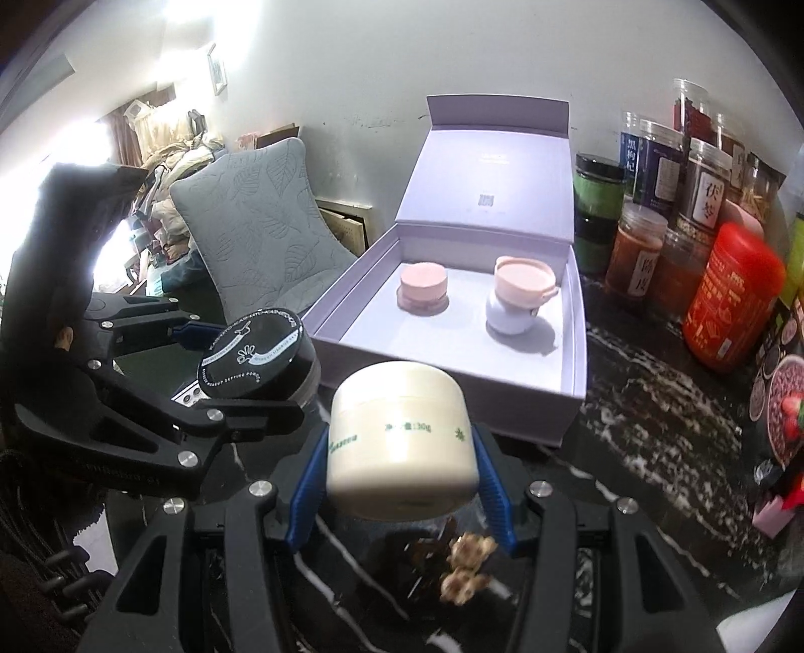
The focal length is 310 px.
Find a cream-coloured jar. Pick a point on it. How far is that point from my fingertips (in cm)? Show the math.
Where the fingertips would meet: at (402, 432), depth ~ 12.9 cm
Cream-coloured jar: at (400, 461), depth ~ 8.1 cm
Ahead = object depth - fingertip depth = 8.1 - 12.9 = -4.8 cm
Right of the fingertips ~ -0.1 cm
Down from the fingertips ~ -0.5 cm
Straight-line distance = sqrt(ahead**2 + right**2 + down**2) = sqrt((-4.8)**2 + (-0.1)**2 + (-0.5)**2) = 4.8 cm
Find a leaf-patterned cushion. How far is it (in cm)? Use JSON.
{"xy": [249, 212], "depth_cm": 74.9}
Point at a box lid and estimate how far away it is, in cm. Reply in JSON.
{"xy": [495, 161], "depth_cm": 36.1}
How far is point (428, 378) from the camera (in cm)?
10.2
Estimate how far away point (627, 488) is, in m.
0.167
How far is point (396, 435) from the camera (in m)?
0.086
